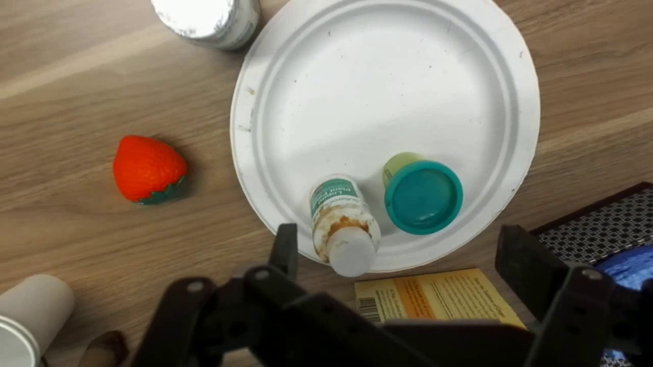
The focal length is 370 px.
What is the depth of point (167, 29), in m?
0.253
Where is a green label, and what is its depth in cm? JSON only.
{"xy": [338, 186], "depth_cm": 26.3}
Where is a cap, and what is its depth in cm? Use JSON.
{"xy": [350, 245], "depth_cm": 20.5}
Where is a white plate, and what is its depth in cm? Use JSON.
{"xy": [379, 78], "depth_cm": 27.0}
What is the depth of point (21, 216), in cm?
29.2
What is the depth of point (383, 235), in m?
0.308
